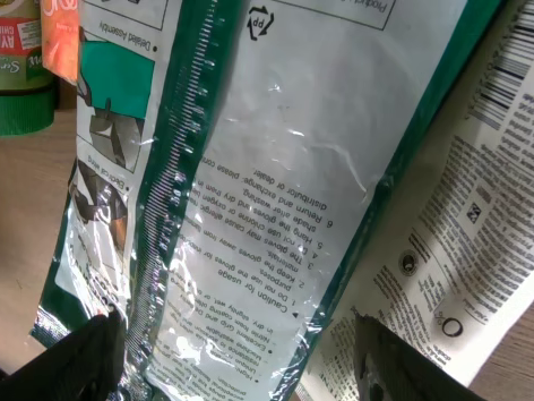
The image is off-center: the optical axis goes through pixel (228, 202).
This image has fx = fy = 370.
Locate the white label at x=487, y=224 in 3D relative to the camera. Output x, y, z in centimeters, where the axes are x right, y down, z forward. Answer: (6.0, 0.5, 8.4)
